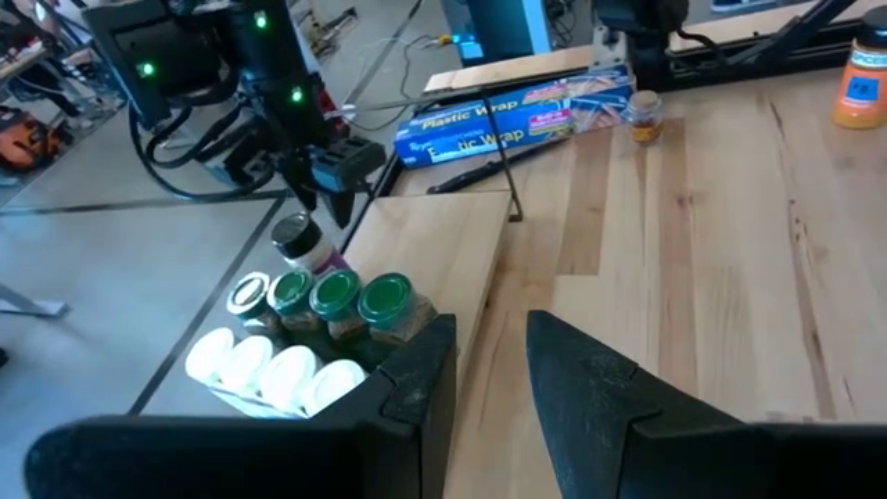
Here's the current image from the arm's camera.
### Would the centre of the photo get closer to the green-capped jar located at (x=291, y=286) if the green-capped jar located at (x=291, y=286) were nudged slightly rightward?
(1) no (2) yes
2

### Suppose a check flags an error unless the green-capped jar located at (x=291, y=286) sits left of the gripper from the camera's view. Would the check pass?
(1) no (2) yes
2

